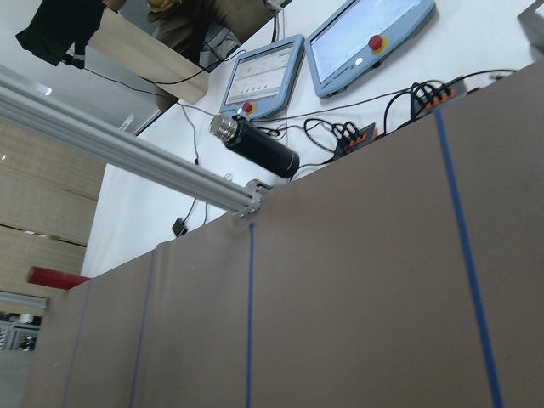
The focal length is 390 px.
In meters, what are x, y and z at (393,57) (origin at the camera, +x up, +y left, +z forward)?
(0.296, -0.248, 0.798)

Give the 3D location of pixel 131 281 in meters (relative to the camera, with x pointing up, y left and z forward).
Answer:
(-0.231, 0.410, 1.141)

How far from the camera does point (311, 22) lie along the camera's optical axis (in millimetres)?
1059

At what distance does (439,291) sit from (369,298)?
103 millimetres

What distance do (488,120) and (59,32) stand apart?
1.037 meters

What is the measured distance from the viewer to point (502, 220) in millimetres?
474

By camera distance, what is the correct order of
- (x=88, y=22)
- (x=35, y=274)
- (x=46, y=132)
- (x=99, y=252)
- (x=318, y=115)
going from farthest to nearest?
(x=99, y=252) → (x=35, y=274) → (x=88, y=22) → (x=318, y=115) → (x=46, y=132)

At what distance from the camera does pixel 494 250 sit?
0.471 metres

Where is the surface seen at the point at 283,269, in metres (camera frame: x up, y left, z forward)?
(-0.121, -0.021, 0.715)

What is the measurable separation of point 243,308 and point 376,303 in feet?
0.955

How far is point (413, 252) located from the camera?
544 millimetres

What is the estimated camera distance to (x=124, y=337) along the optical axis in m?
1.064

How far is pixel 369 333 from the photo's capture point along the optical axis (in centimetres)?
55.5

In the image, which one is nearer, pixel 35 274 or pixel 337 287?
pixel 337 287

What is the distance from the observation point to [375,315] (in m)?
0.557

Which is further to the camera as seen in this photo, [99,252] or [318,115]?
[99,252]

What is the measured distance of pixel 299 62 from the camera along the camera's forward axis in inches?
40.87

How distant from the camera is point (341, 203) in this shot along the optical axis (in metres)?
0.665

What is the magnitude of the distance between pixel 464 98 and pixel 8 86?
637 mm

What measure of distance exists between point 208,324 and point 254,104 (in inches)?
23.57

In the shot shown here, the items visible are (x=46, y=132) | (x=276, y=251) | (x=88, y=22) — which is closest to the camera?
(x=46, y=132)

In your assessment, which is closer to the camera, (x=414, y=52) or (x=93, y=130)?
(x=93, y=130)

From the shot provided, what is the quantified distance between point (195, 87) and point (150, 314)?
775 millimetres
